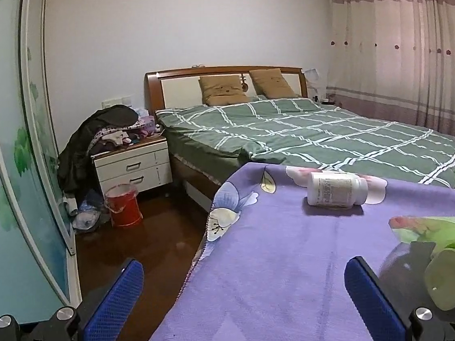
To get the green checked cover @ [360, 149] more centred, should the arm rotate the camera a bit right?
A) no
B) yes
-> B) yes
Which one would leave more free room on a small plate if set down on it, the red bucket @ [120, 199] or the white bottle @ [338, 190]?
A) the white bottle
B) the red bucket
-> A) the white bottle
